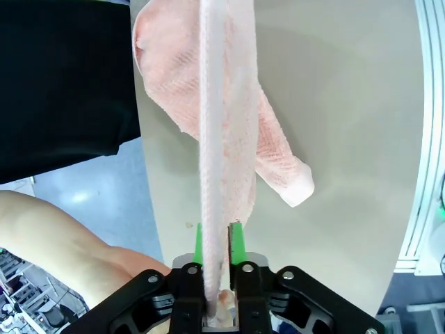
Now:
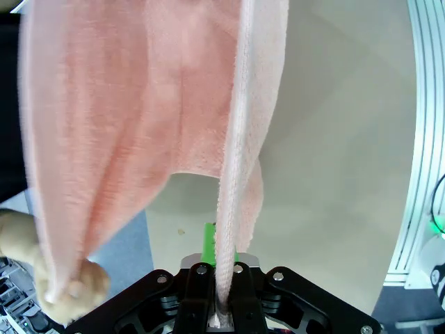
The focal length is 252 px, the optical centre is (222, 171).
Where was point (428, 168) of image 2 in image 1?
[437, 155]
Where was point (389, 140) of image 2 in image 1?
[396, 127]
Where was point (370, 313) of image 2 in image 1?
[381, 301]
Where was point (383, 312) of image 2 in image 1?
[395, 296]
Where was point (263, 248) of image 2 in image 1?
[271, 238]
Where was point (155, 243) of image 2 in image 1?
[164, 237]
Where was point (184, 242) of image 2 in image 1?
[193, 235]
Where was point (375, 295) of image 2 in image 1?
[386, 282]
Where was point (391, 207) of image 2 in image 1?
[400, 196]
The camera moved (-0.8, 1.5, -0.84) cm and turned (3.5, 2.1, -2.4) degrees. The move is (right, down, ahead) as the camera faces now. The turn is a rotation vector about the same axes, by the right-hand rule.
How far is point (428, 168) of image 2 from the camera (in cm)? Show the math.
Match in image 1: (437, 155)
Lens distortion: too large to triangulate
Depth by eye ≈ 48.9 cm
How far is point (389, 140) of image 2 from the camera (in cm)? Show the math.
Match in image 1: (396, 127)
Lens distortion: too large to triangulate
Depth by eye ≈ 39.5 cm
